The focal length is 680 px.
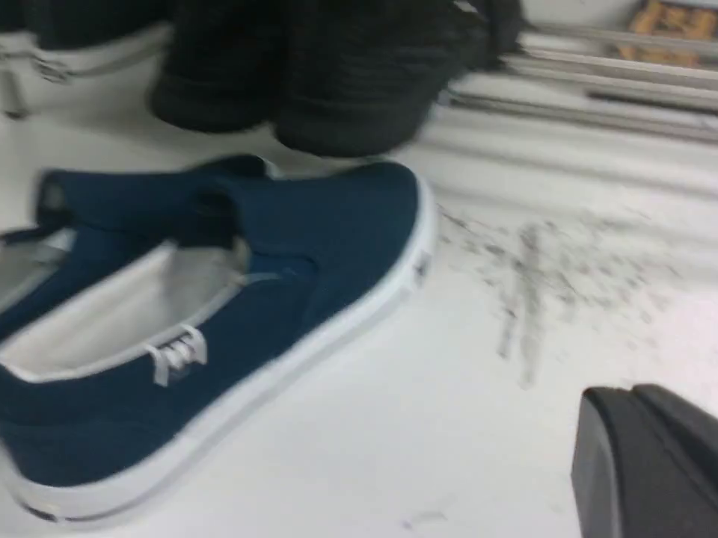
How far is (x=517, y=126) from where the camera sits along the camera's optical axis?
0.556 metres

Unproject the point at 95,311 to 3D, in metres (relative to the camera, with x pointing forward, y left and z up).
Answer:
(0.278, 0.109, -0.018)

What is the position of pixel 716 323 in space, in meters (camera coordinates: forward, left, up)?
(0.355, -0.183, -0.028)

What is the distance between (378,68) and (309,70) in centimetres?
3.7

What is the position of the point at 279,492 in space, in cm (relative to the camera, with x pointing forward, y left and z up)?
(27.2, 3.2, -9.0)

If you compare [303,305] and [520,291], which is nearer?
[303,305]

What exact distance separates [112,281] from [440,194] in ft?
0.818

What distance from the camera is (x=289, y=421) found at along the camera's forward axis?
0.994 feet

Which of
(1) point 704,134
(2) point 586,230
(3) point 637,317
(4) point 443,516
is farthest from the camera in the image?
(1) point 704,134

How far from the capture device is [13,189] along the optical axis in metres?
0.470

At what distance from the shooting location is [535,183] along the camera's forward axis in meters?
0.481

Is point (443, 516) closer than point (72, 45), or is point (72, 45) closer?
point (443, 516)

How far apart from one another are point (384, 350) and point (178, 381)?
0.415ft

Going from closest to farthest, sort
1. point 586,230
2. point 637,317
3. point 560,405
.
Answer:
point 560,405
point 637,317
point 586,230

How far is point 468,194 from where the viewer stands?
46.9 centimetres

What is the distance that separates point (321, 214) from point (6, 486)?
17.9 cm

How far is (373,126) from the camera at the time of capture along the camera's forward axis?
37.2cm

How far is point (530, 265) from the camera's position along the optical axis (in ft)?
1.315

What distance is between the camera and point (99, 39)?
464 millimetres

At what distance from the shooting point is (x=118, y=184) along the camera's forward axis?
0.313m

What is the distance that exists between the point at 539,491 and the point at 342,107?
21.3 cm

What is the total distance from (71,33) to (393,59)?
0.233 metres

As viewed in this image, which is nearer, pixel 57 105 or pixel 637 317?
pixel 637 317
